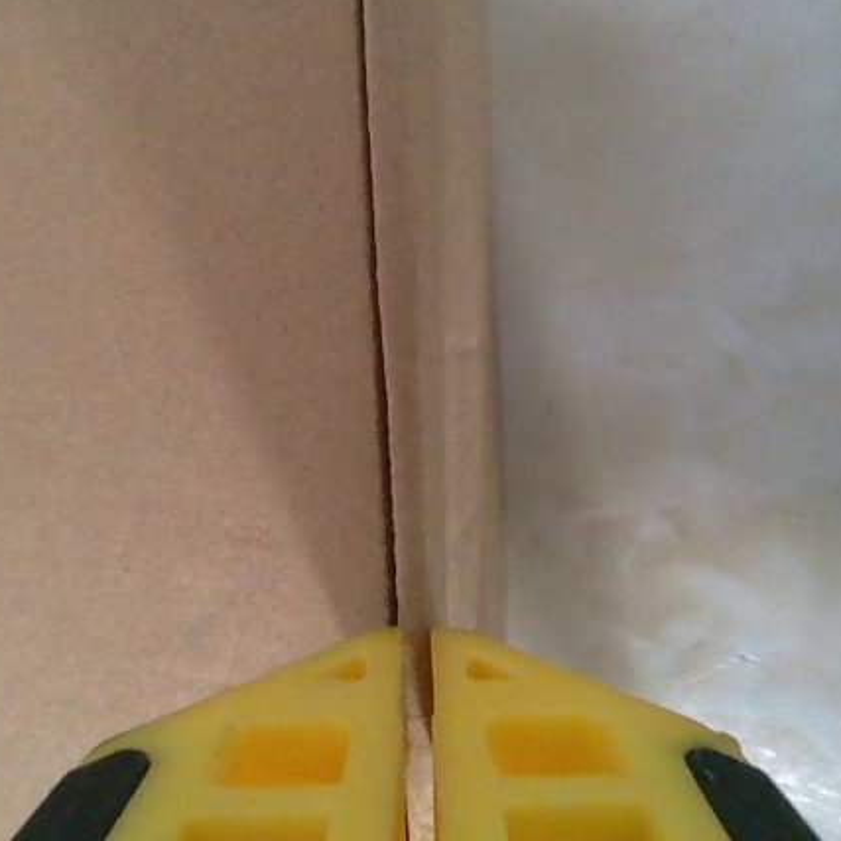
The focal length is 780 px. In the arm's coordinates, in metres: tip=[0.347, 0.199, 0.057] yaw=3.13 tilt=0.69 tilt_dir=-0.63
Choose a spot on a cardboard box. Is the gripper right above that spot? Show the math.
Cardboard box: at (140, 432)
Spot straight below the gripper: (572, 564)
Error right in the picture ≈ -0.044 m
Error up in the picture ≈ 0.025 m
Picture right, in the arm's axes = (cos(yaw), sin(yaw)) = (cos(3.13), sin(3.13)) = (-1.000, 0.012)
Picture up, in the arm's axes = (-sin(yaw), cos(yaw)) = (-0.012, -1.000)
Move = error right · picture right + error up · picture up = -0.044 · (-1.000, 0.012) + 0.025 · (-0.012, -1.000) = (0.044, -0.026) m
Goal = tip + move = (0.347, 0.199) + (0.044, -0.026) = (0.391, 0.173) m
Distance to move = √(0.044² + (-0.026)²) = 0.051 m
Lined up (within 0.02 m)? 0.051 ≥ 0.02, so no
